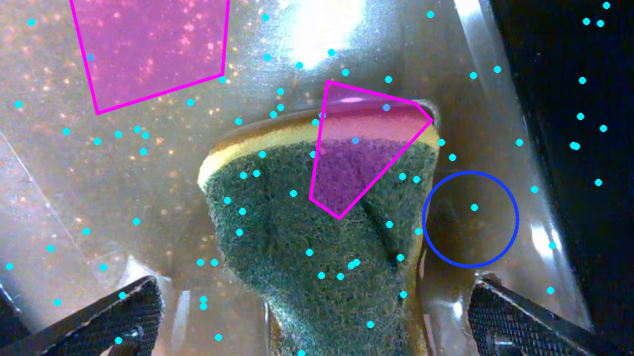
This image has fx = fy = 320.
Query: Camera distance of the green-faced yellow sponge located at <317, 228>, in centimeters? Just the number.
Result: 7.4
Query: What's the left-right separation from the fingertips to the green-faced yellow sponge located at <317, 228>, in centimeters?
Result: 0.1 right
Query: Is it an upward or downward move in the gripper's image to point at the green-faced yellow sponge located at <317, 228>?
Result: up
